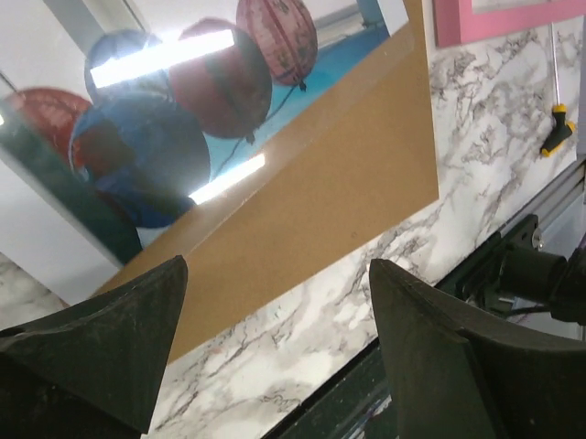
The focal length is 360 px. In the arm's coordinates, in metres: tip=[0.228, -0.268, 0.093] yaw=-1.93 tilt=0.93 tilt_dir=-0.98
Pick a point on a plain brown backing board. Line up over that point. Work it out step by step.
Plain brown backing board: pixel (320, 200)
Spot straight below the gripper: (205, 239)
Offset right in the picture: about 0.088 m
Offset up in the picture: about 0.017 m
Picture right, in the arm's axes = (cos(yaw), sin(yaw)) = (cos(-1.93), sin(-1.93)) = (-0.352, -0.936)
Picture up, in the arm's axes = (-sin(yaw), cos(yaw)) = (0.936, -0.352)
Move = offset right * picture right + offset up * picture up = 0.088 * (-0.352, -0.936) + 0.017 * (0.936, -0.352) = (-0.015, -0.088) m
Target = tip + move = (0.228, -0.268) + (-0.015, -0.088) = (0.213, -0.356) m
Length of the move = sqrt((-0.015)^2 + (-0.088)^2) = 0.089 m
Lined up before the move (within 0.02 m)? 0.089 >= 0.02, so no
